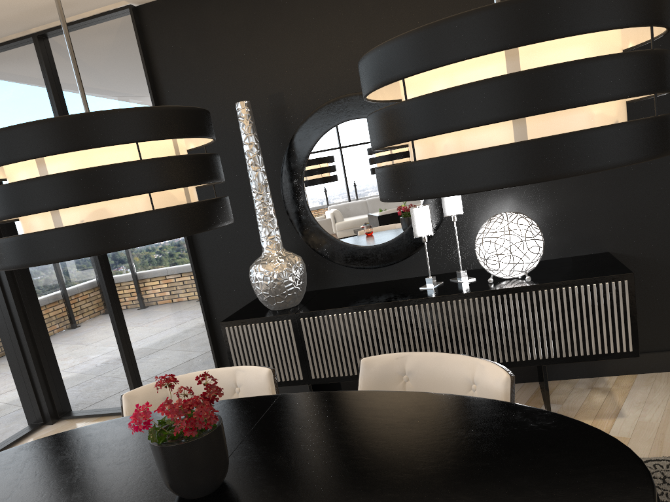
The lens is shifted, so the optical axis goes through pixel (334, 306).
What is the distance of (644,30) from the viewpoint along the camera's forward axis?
3.51ft

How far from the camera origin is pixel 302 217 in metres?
3.72

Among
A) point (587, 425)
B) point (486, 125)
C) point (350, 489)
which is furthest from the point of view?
point (587, 425)

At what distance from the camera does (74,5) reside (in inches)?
136

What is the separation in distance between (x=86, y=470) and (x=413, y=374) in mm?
1118

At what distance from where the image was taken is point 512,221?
2.96m

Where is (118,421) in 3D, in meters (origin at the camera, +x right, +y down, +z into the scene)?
(-0.78, 0.42, 2.08)

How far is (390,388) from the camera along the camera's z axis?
2.13 meters

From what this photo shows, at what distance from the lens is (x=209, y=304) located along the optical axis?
161 inches

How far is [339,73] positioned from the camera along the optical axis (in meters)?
3.46

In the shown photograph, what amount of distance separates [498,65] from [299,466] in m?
1.06

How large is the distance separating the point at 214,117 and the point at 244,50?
456 mm

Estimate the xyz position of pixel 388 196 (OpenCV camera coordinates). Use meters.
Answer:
(0.10, -0.20, 1.05)

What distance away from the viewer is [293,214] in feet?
12.2

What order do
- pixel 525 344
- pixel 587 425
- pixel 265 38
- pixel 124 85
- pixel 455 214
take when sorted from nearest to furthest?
pixel 587 425
pixel 525 344
pixel 455 214
pixel 265 38
pixel 124 85

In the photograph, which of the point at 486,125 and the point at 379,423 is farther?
the point at 379,423

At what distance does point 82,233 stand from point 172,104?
297cm

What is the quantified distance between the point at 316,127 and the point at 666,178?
2.02 metres

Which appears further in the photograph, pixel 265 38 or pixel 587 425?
pixel 265 38

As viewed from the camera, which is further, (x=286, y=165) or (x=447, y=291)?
(x=286, y=165)

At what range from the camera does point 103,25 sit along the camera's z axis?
3.72m

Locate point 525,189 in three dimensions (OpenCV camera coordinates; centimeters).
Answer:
(111, -68, 339)

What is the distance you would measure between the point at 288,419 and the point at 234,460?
0.86 feet
